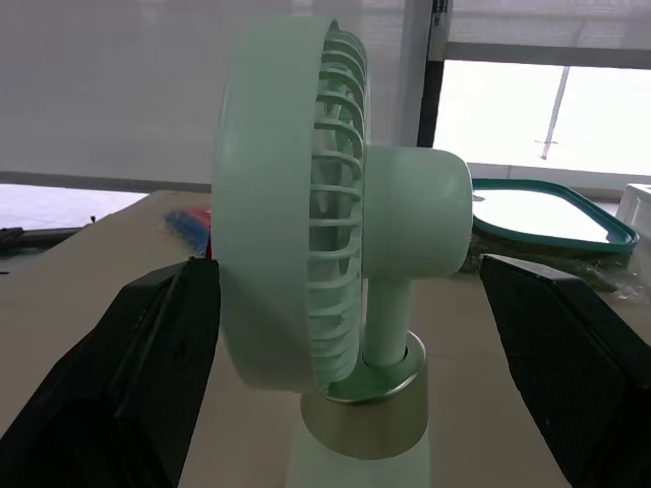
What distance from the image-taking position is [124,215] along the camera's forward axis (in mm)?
573

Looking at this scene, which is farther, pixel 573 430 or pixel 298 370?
pixel 298 370

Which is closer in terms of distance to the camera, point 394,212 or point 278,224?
point 278,224

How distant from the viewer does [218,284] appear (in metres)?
0.09

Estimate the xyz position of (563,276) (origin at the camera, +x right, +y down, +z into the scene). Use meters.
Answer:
(0.047, 0.006, 0.078)

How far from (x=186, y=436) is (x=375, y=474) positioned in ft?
0.43

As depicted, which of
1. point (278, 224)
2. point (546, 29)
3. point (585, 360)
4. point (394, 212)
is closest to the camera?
point (585, 360)

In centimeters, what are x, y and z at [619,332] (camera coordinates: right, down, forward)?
(4.8, 1.5, 6.4)

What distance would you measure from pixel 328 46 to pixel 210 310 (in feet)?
0.24

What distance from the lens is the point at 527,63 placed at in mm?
718

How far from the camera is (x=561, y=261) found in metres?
0.41

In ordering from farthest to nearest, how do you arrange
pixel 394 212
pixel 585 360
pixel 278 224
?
pixel 394 212, pixel 278 224, pixel 585 360

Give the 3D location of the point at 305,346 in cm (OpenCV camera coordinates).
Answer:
(-0.5, 2.5, 9.8)

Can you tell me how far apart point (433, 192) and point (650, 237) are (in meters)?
0.45

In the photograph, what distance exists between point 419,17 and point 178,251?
55.8 cm

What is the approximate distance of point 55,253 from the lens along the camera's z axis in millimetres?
453

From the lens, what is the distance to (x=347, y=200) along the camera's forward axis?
0.343 feet

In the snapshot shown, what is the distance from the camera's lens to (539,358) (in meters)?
0.08

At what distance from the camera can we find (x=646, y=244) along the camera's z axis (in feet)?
1.45

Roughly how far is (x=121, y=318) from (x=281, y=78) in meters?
0.06

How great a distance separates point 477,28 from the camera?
0.69 meters

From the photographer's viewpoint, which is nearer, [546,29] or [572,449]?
[572,449]

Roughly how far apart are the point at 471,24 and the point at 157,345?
2.598 feet
